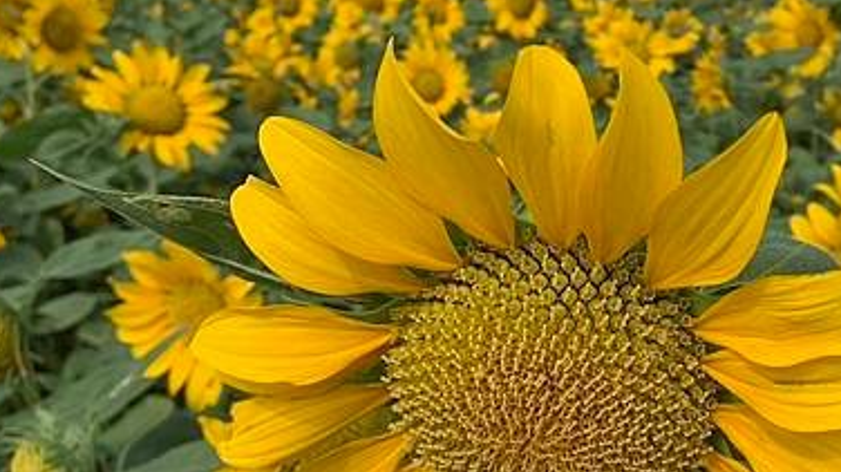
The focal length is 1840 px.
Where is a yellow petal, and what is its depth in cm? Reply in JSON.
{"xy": [828, 385], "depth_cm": 49.4}
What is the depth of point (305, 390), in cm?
52.3
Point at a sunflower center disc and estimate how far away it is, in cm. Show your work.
Pixel: (553, 390)
Opposite edges: (399, 329), (705, 448)
Span in the image = √((705 - 399)² + (448 - 329)²) = 328 px
True span ≈ 9.2 cm
Depth = focal length · true span / span in the image = 1840 · 9.2 / 328 = 51.6 cm
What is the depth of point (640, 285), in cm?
51.3
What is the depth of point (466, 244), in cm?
52.5
